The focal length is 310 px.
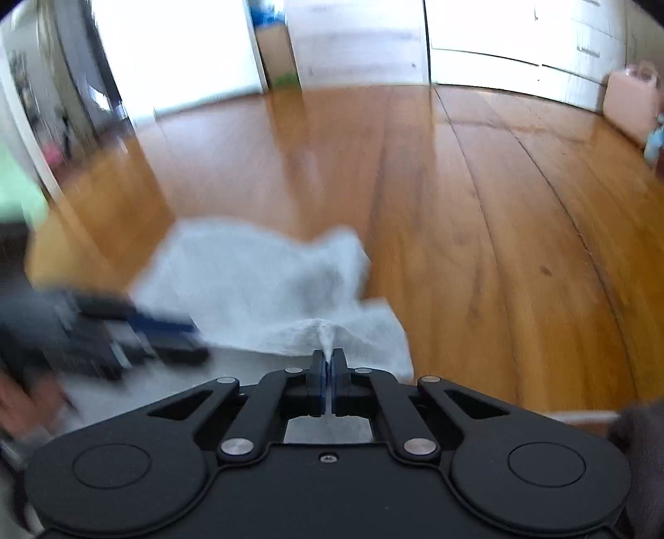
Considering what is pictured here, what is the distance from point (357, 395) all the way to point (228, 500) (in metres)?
0.057

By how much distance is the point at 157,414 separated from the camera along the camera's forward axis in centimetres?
6.7

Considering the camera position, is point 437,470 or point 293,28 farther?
point 293,28

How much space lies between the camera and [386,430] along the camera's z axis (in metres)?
0.067

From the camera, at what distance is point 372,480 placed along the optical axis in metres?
0.048

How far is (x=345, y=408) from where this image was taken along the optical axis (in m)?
0.095

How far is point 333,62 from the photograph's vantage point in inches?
32.75

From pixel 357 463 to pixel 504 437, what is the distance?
32 millimetres

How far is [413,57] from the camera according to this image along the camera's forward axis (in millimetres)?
750

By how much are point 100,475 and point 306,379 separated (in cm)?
7.2

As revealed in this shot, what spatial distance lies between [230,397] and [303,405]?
2.3 cm

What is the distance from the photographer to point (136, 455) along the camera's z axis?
0.048 meters

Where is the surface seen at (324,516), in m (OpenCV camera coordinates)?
(0.000, 0.035, 0.040)

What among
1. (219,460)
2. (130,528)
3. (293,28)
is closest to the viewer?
(130,528)

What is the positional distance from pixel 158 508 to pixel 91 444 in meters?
0.025

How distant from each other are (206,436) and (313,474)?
29mm

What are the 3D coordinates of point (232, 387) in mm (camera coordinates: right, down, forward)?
(-27, 27, 85)

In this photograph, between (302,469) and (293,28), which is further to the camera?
(293,28)

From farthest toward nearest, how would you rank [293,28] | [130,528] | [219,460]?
1. [293,28]
2. [219,460]
3. [130,528]

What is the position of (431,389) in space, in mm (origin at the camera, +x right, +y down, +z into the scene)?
(32, 27, 84)

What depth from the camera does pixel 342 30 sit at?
2.386ft

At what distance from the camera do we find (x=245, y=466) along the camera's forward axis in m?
0.052

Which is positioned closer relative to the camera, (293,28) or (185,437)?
(185,437)
